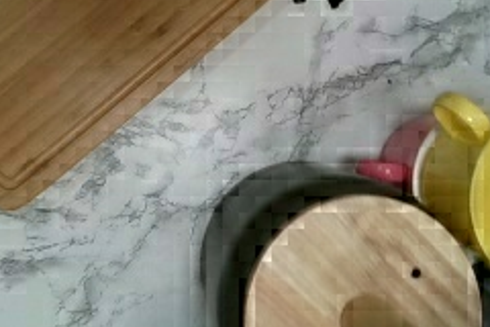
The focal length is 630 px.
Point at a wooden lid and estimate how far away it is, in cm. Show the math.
Position in the image: (364, 285)
Edges: (252, 277), (474, 277)
Apparent span = 474 - 252 = 222 px
True span: about 13.3 cm
Distance = focal length * true span / apparent span = 630 * 13.3 / 222 = 37.7 cm
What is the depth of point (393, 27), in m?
0.534
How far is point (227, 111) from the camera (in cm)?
51.7
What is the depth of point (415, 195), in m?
0.438
